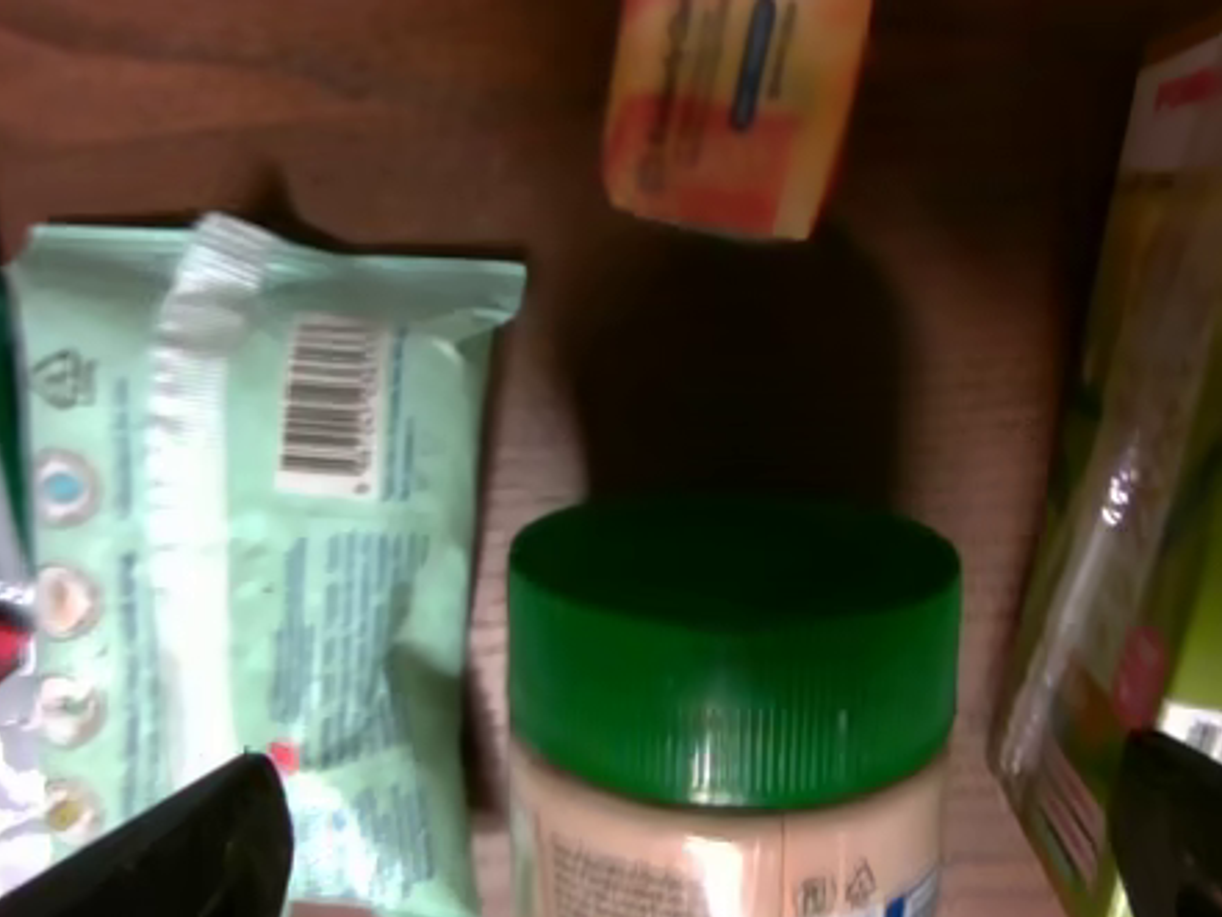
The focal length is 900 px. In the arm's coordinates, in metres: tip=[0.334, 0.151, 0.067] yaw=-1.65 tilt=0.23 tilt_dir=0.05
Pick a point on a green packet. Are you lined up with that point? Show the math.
Green packet: pixel (259, 369)
Where the gripper would land: (680, 772)
Gap right in the picture ≈ -0.068 m
Gap up in the picture ≈ 0.045 m
Picture right, in the arm's axes = (cos(yaw), sin(yaw)) = (cos(-1.65), sin(-1.65)) = (-0.079, -0.997)
Picture up, in the arm's axes = (-sin(yaw), cos(yaw)) = (0.997, -0.079)
Move = gap right × picture right + gap up × picture up = -0.068 × (-0.079, -0.997) + 0.045 × (0.997, -0.079) = (0.050, 0.064) m
Target = tip + move = (0.334, 0.151) + (0.050, 0.064) = (0.384, 0.215) m
Length of the move = √(0.050² + 0.064²) = 0.081 m
Lined up (within 0.02 m)? 0.081 ≥ 0.02, so no
